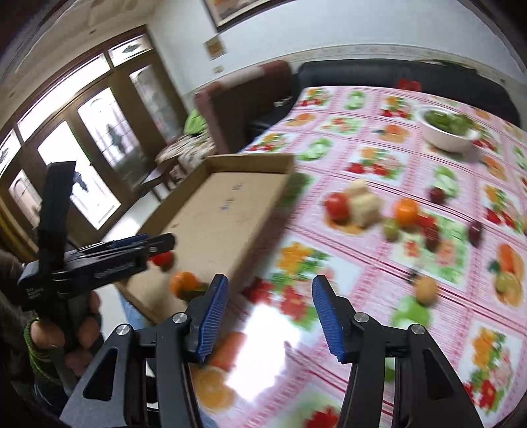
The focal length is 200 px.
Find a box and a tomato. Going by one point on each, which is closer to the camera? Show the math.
Box: pixel (218, 210), depth: about 31.8 cm
Tomato: pixel (335, 204), depth: about 23.2 cm
Comparison: 23.2 < 31.8
Answer: tomato
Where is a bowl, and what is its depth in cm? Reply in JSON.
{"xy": [429, 129], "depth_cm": 25.2}
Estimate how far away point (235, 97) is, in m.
1.22
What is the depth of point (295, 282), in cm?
20.7
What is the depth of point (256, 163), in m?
0.35
